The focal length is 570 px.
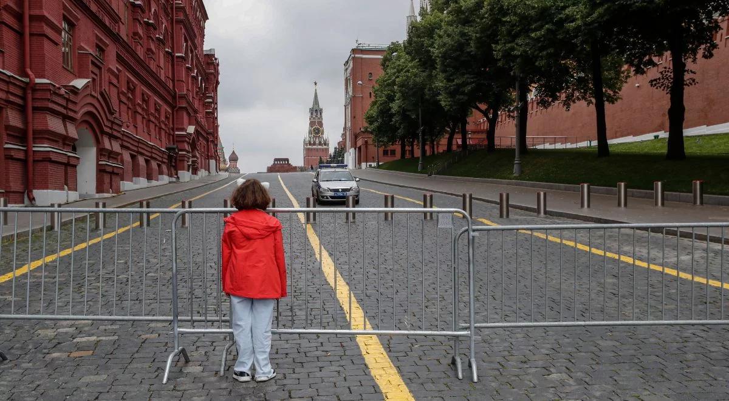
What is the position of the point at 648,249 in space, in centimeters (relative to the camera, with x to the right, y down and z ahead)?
(260, 45, 521)

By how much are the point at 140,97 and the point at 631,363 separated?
114 feet

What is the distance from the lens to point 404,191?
95.5ft

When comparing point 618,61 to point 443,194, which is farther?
point 618,61

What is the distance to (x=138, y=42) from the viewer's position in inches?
1359

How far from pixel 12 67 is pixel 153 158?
19.6m

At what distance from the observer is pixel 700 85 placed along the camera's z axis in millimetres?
42312

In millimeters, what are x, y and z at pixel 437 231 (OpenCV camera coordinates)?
(705, 298, 5520)

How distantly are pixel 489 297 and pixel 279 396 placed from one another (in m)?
3.30

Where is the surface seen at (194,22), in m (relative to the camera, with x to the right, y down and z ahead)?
(-17.66, -18.54, 59.09)

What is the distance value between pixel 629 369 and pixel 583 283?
141 cm

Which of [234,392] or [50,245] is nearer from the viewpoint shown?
[234,392]

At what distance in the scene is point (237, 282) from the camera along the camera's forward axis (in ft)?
14.3

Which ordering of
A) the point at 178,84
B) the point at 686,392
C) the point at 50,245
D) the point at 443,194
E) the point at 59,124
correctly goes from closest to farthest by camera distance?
the point at 686,392
the point at 50,245
the point at 59,124
the point at 443,194
the point at 178,84

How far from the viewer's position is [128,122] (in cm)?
3139

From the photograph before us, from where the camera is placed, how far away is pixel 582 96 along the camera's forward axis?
124 feet

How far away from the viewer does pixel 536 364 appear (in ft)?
15.1

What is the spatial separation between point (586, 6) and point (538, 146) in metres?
50.0

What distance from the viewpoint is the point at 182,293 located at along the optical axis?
6.66m

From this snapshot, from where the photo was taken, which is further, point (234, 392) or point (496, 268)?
point (496, 268)

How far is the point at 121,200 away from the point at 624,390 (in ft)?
70.0

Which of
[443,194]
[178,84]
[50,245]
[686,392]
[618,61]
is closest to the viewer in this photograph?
[686,392]

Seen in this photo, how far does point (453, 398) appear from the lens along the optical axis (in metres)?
3.91
